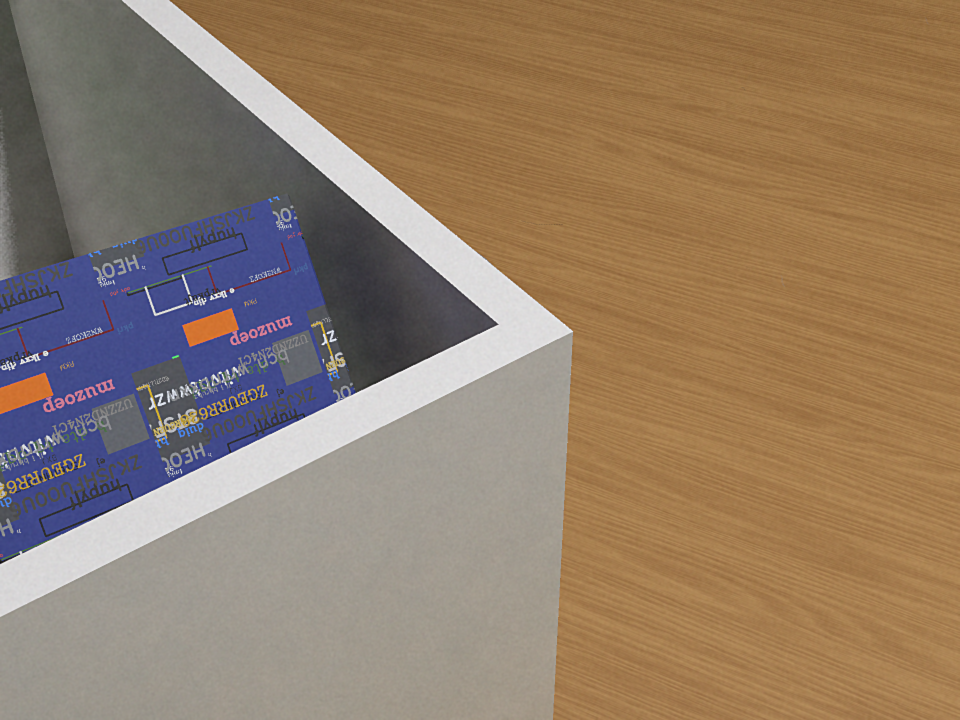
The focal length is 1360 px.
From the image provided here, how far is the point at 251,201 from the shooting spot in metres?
0.468

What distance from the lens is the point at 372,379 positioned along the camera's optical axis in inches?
17.41

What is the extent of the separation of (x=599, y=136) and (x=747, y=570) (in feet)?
1.129

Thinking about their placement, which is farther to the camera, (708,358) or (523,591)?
(708,358)

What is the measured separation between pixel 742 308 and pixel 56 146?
35.3 centimetres

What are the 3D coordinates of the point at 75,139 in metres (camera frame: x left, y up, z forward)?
(0.185, 0.101, 0.621)

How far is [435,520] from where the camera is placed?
361 millimetres

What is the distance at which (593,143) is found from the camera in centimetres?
82.6

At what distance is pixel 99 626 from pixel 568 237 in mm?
487

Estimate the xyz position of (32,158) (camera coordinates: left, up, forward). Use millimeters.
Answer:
(221, 100, 670)

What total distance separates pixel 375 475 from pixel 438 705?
113 millimetres

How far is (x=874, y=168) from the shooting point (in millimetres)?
804

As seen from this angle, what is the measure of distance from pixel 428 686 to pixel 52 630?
5.53 inches

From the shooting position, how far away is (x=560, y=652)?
0.545 m

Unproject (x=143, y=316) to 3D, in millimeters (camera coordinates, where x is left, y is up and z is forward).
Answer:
(87, 11, 351)

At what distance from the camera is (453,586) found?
0.384 meters

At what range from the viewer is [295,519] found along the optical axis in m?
0.326

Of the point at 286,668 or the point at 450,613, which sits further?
the point at 450,613

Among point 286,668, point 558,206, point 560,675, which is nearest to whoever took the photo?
point 286,668

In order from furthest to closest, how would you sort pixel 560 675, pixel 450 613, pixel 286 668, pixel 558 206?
pixel 558 206, pixel 560 675, pixel 450 613, pixel 286 668

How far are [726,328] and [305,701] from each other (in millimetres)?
384

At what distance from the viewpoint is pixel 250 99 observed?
44.1 cm
